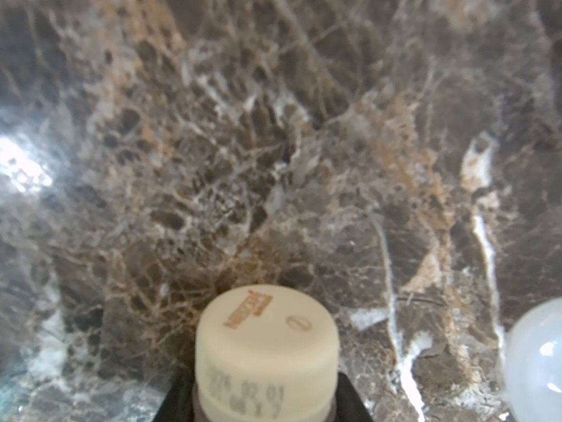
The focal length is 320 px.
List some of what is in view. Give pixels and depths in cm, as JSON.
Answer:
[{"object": "cap", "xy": [267, 345], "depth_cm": 6.9}]

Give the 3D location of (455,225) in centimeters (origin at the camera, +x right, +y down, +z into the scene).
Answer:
(5.6, 0.4, 10.8)

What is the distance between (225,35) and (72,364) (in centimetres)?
8.6

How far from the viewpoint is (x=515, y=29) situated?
0.090m

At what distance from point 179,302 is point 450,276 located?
91mm

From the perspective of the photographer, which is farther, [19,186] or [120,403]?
[120,403]

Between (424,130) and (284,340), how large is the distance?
0.212ft

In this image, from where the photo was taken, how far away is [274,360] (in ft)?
0.217

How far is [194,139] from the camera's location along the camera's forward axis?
0.072m

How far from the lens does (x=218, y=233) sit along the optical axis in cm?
8.2

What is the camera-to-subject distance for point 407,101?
3.43 inches

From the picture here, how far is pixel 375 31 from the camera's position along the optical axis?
7.8 cm

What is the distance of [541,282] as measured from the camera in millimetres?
134

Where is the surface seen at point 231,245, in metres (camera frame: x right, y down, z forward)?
(-0.014, 0.009, 0.085)

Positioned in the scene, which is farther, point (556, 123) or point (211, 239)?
point (556, 123)

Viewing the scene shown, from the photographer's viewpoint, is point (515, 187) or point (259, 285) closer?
point (259, 285)

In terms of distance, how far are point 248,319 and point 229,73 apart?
0.053 meters

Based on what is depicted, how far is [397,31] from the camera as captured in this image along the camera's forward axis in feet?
0.262
